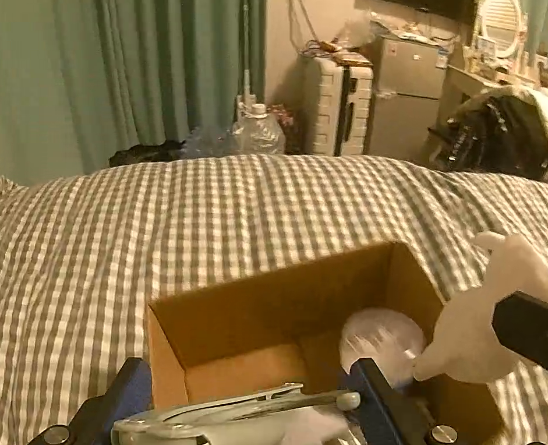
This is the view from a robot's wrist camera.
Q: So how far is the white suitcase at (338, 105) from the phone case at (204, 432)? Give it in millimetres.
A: Roughly 1779 millimetres.
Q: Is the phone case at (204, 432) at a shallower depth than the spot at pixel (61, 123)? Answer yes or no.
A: Yes.
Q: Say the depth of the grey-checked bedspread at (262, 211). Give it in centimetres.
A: Roughly 48.0 centimetres.
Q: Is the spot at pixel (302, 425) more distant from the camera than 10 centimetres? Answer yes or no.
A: Yes.
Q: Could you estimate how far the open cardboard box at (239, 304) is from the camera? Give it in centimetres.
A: Roughly 28.3 centimetres.
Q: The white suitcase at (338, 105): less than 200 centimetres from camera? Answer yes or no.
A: Yes.
